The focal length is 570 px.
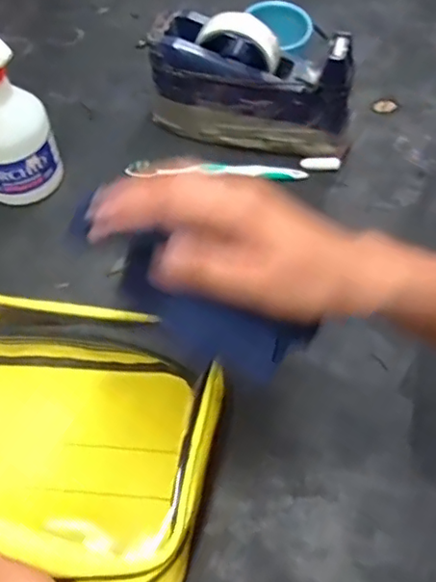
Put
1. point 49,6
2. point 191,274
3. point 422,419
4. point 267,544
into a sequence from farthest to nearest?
point 49,6, point 422,419, point 267,544, point 191,274

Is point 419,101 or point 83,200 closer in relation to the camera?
point 83,200

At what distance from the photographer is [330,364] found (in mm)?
476

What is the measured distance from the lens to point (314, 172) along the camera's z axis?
573 mm

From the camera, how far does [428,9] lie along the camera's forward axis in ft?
2.334

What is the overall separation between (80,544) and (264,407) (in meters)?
0.166

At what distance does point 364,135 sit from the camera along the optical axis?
591 mm

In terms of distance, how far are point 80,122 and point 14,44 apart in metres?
0.169

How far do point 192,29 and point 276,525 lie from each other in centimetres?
44.1

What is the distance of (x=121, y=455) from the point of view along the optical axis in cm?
44.3

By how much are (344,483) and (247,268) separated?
0.220 m

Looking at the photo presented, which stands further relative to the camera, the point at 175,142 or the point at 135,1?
the point at 135,1

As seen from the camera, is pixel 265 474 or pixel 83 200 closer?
pixel 265 474

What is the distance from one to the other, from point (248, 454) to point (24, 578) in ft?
0.580

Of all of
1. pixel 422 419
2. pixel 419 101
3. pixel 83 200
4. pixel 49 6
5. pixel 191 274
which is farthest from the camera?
pixel 49 6

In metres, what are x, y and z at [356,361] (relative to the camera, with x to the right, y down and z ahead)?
(0.109, 0.053, 0.480)

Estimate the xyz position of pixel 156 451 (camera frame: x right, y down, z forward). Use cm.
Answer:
(-4.6, 11.5, 44.2)

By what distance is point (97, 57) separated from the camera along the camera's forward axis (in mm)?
667

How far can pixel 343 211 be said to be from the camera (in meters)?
0.564

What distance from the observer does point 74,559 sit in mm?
340

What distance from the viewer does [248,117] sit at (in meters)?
0.557

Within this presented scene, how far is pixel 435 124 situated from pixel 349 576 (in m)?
0.436

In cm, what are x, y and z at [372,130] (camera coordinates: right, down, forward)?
(16.3, -17.0, 59.8)
